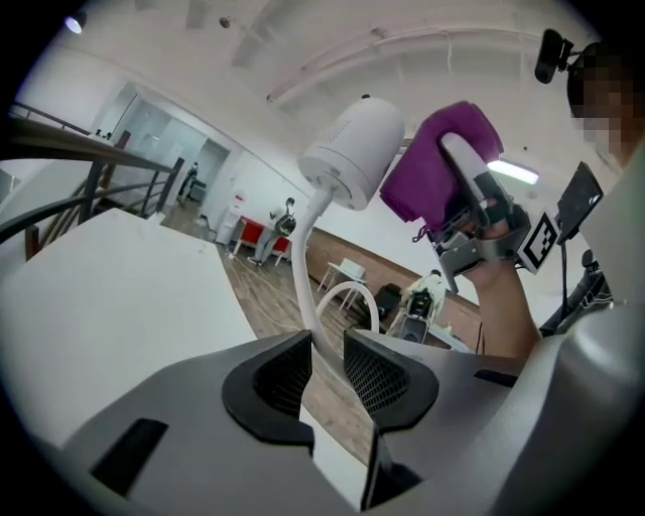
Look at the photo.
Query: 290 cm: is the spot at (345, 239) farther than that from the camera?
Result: yep
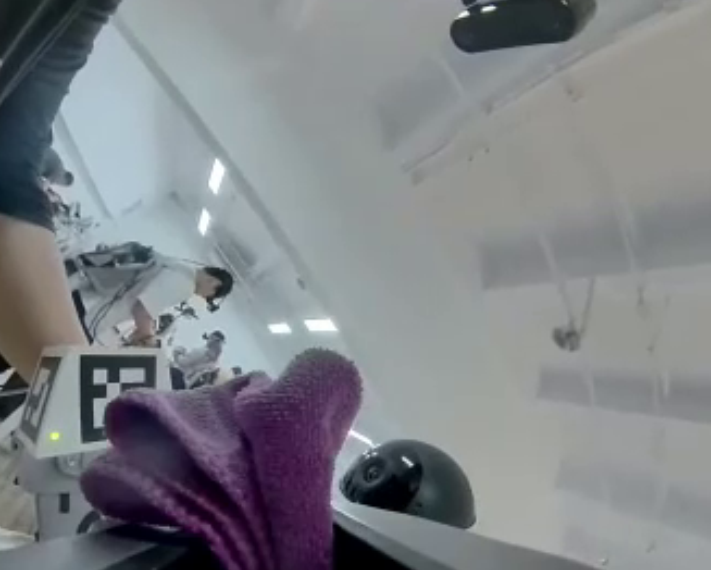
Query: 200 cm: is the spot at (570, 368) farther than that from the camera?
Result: yep
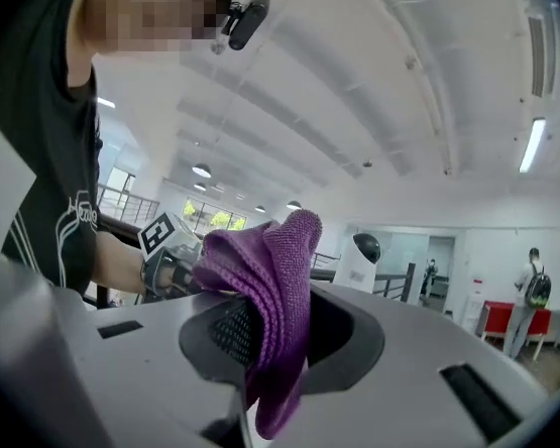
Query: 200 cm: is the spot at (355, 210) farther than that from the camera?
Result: yep
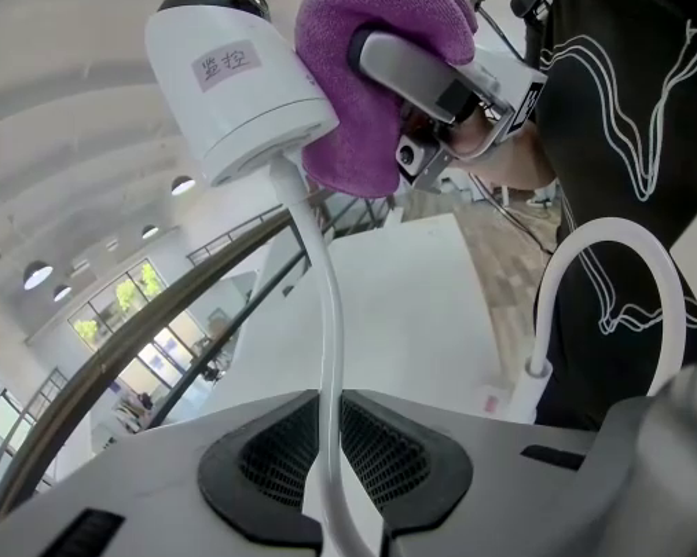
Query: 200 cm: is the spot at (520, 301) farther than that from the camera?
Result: nope
